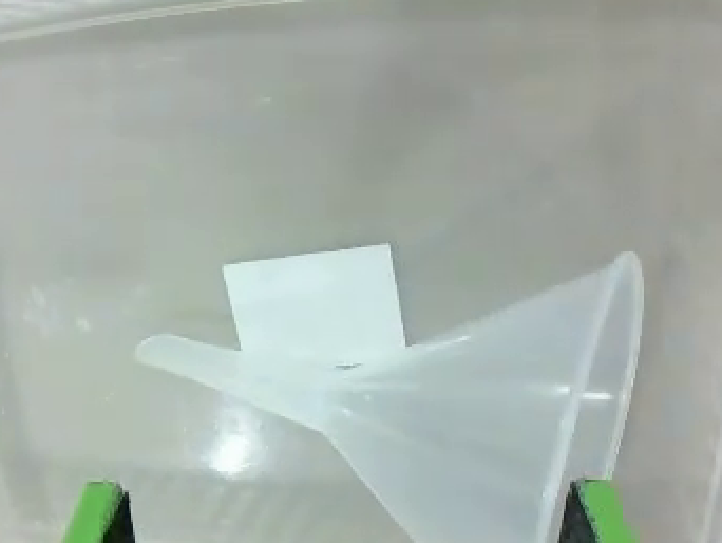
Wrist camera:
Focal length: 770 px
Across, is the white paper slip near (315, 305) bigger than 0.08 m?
nope
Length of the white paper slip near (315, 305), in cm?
Approximately 5.1 cm.
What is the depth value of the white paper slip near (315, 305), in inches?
8.9 in from the camera.
